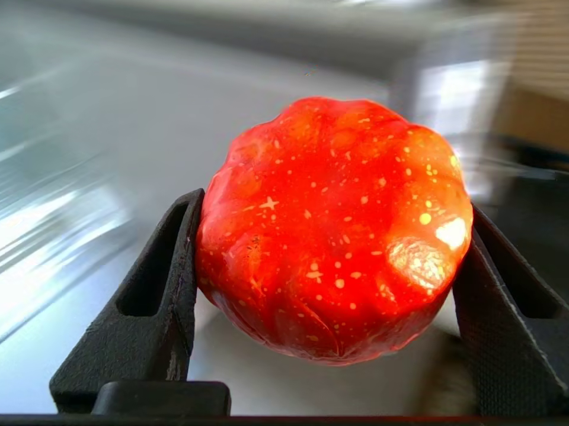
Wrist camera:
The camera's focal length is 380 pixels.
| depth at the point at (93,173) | 593 mm |
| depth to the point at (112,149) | 514 mm |
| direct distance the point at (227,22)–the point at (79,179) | 471 mm |
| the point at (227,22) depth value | 273 mm |
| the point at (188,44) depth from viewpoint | 305 mm |
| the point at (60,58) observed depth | 435 mm |
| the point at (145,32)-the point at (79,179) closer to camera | the point at (145,32) |
